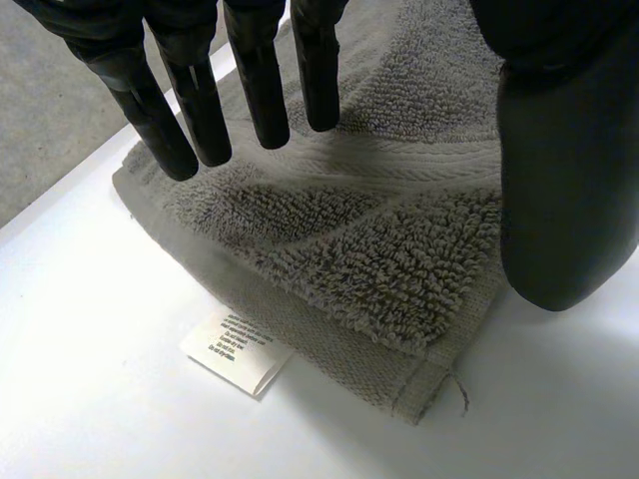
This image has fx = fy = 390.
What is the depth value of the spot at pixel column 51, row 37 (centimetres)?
It's roughly 56.7 cm from the lens.
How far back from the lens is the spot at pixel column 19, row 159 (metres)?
I'd say 0.580 m.
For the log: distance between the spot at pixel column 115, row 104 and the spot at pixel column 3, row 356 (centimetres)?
The distance is about 49.2 cm.
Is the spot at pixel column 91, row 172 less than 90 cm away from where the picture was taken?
Yes
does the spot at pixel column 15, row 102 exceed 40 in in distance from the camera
No
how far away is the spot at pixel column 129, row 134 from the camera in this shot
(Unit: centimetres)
56.2 cm, roughly.
